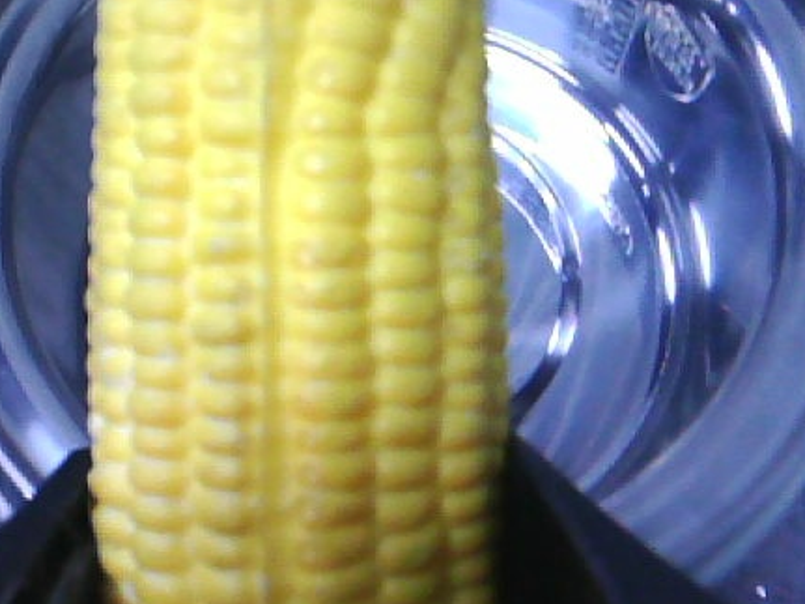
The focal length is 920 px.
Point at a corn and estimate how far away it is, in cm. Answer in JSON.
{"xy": [296, 309], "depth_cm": 8.9}
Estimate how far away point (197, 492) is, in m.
0.087
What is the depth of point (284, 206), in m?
0.090
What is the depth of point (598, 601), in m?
0.075
